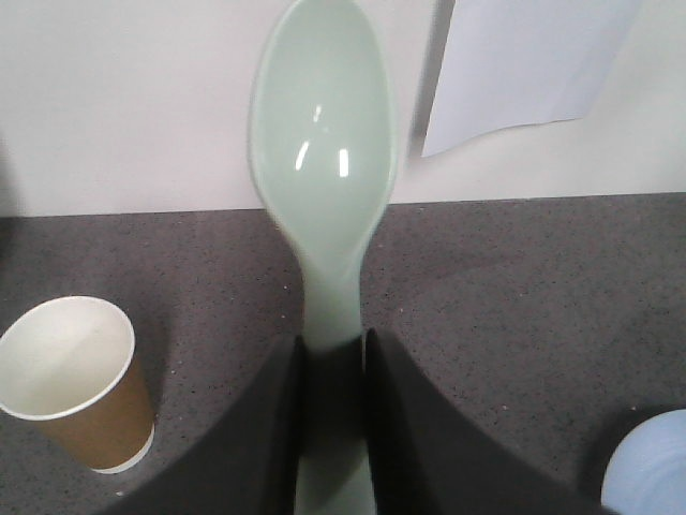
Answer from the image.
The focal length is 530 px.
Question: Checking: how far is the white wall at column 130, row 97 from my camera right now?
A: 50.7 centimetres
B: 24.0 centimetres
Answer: A

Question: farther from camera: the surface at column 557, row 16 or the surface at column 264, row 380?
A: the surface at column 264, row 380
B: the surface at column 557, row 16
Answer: B

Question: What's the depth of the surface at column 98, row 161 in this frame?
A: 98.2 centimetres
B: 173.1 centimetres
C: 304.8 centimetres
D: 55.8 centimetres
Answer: D

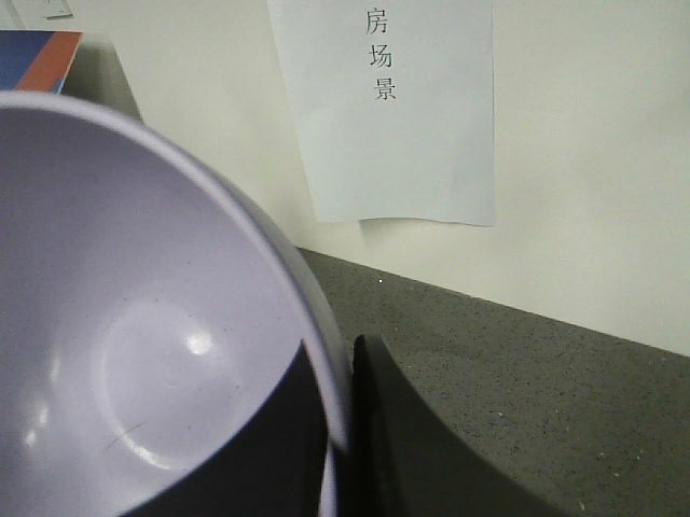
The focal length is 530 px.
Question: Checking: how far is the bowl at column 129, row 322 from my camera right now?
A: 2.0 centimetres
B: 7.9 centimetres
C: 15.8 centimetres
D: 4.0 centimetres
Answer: C

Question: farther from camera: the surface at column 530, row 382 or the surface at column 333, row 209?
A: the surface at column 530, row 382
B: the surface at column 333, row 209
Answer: B

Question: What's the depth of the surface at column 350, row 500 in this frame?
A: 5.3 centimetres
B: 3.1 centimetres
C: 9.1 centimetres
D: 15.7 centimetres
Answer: C

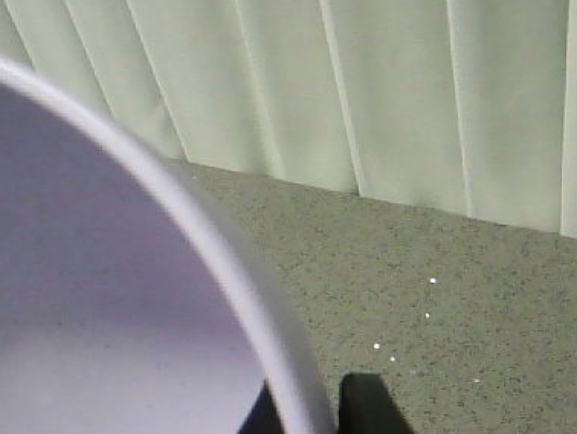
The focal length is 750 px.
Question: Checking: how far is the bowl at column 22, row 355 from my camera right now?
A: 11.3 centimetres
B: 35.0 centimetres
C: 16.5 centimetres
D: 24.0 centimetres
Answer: C

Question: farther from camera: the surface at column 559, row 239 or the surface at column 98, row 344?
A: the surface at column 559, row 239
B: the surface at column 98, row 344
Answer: A

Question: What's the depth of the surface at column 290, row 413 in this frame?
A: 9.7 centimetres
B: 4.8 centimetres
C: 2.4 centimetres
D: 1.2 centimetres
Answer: A

